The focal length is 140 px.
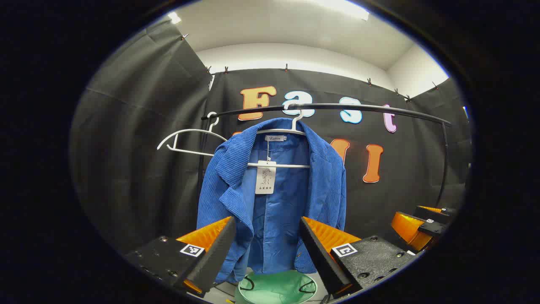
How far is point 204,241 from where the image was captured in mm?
77

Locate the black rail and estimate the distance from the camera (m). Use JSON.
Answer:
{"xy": [337, 106], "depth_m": 0.280}

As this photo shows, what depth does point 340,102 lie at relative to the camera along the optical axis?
2.637ft

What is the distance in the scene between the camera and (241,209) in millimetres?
226

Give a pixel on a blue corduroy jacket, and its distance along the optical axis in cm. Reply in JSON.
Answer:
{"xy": [270, 194], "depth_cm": 33.0}

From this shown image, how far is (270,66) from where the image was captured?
3.294 feet

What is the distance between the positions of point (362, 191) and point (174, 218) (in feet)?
4.116

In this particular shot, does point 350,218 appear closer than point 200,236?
No

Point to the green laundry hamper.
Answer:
(276,289)

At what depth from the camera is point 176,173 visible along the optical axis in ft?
2.313

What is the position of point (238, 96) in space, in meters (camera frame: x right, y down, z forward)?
(-0.238, -0.505, 0.927)

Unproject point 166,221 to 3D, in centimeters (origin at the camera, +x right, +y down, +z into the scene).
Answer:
(-63.4, 46.4, 54.0)

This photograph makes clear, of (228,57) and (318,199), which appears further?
(228,57)

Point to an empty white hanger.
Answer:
[187, 141]

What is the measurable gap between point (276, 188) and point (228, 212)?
150 mm

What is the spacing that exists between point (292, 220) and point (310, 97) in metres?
0.858

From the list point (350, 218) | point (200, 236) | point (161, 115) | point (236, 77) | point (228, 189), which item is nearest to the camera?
point (200, 236)

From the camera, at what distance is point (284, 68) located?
3.228 feet

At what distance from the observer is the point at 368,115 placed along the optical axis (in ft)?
2.479

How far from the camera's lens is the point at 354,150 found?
76.1 cm

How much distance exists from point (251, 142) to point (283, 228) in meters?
0.312
